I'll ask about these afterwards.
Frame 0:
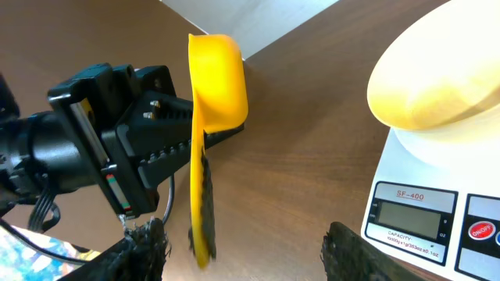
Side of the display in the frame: right.
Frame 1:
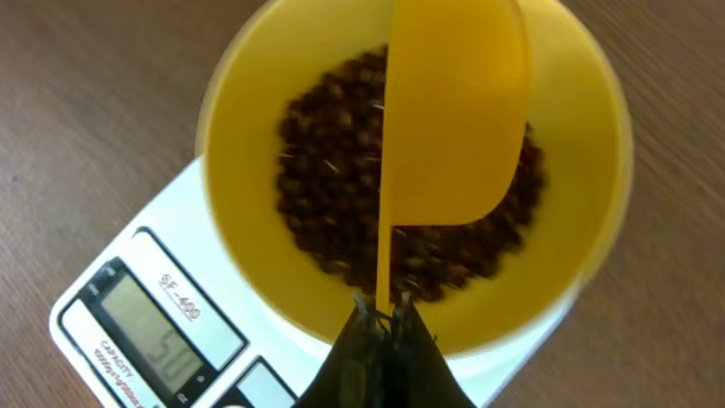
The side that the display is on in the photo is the left.
